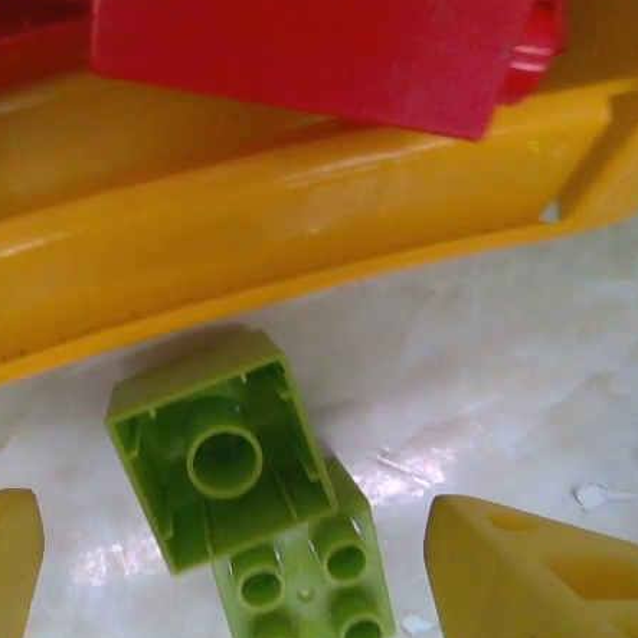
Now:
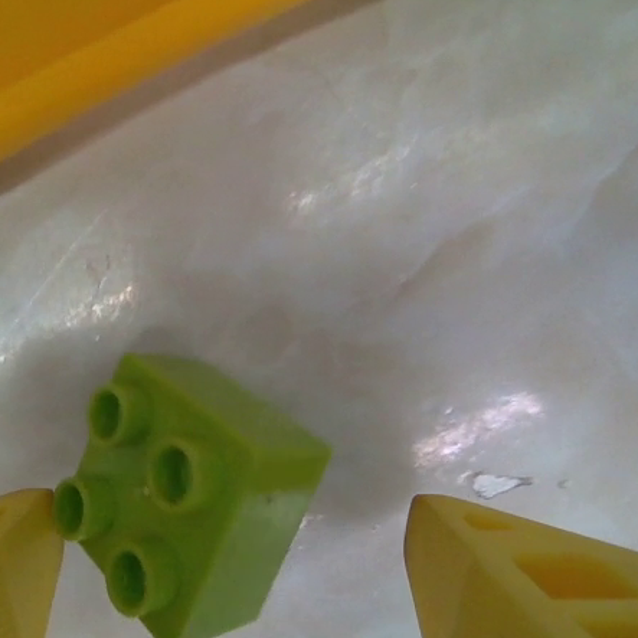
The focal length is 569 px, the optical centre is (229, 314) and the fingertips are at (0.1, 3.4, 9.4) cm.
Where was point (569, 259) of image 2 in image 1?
[516, 458]
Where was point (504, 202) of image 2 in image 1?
[477, 406]
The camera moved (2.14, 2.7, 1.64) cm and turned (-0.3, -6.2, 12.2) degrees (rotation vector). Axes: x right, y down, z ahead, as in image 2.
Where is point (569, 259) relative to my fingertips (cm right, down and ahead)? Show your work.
Same point in image 1: (516, 458)
Lens distortion: small
Without the rotation = (516, 458) rotated by (0.3, 6.2, -12.2) degrees = (623, 389)
Parallax in y = 389 − 259 = 130 px
Pixels from centre = 389 − 314 = 75 px
Depth = (focal length × move down − pixels from centre × move ahead) ÷ parallax = (569 × 2.7 − 75 × 1.64) ÷ 130 = (1536.3 − 123) ÷ 130 = 1413.3 ÷ 130 = 10.9 cm
Right of the camera = (x − centre x) × depth ÷ focal length = (569 − 229) × 10.9 ÷ 569 = 6.5 cm
Down from the camera = (y − centre y) × depth ÷ focal length = (259 − 314) × 10.9 ÷ 569 = -1.1 cm
Offset = (right, down, depth) − fingertips = (6.5, -1.1, 10.9) − (0.1, 3.4, 9.4) = (6.4, -4.5, 1.5) cm
Would the fingertips close on that exact spot? no
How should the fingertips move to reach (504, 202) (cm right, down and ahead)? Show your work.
Same point in image 1: (477, 406)
Lens distortion: small
Without the rotation = (477, 406) rotated by (0.3, 6.2, -12.2) degrees = (568, 344)
Parallax in y = 344 − 202 = 142 px
Pixels from centre = 344 − 314 = 30 px
Depth = (focal length × move down − pixels from centre × move ahead) ÷ parallax = (569 × 2.7 − 30 × 1.64) ÷ 142 = (1536.3 − 49.2) ÷ 142 = 1487.1 ÷ 142 = 10.5 cm
Right of the camera = (x − centre x) × depth ÷ focal length = (504 − 229) × 10.5 ÷ 569 = 5.1 cm
Down from the camera = (y − centre y) × depth ÷ focal length = (202 − 314) × 10.5 ÷ 569 = -2.1 cm
Offset = (right, down, depth) − fingertips = (5.1, -2.1, 10.5) − (0.1, 3.4, 9.4) = (5.0, -5.5, 1.1) cm
Would the fingertips close on that exact spot? no
